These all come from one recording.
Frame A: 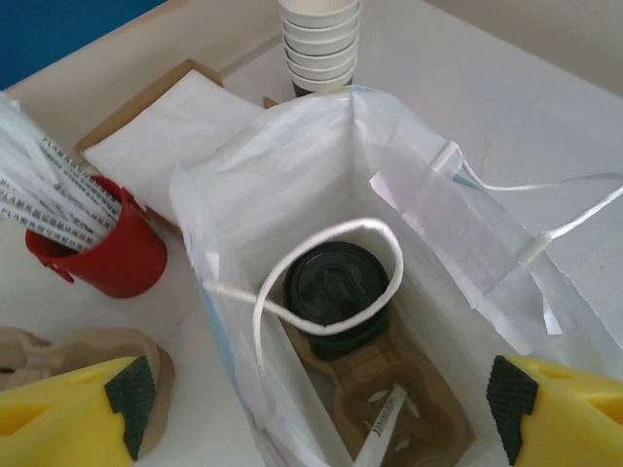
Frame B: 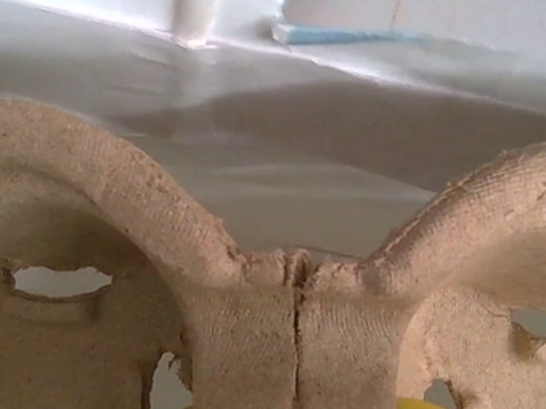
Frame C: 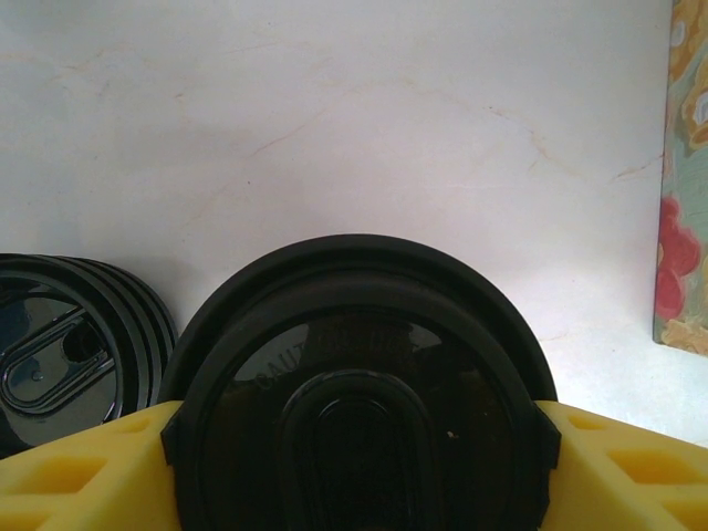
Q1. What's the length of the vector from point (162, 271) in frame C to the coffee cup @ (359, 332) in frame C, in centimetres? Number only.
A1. 15.1

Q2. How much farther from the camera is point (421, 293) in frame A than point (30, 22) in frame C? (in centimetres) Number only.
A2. 8.1

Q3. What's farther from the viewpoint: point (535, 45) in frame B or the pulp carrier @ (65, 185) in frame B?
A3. point (535, 45) in frame B

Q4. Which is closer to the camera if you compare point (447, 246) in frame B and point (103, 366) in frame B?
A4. point (447, 246) in frame B

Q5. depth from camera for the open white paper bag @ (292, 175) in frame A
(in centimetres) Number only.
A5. 26.3

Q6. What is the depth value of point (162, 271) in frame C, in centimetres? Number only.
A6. 20.2

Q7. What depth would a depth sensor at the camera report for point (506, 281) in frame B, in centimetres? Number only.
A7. 9.9

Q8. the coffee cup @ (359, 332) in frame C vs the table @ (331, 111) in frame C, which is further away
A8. table

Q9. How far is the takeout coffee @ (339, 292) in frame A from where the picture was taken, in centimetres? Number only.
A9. 30.6

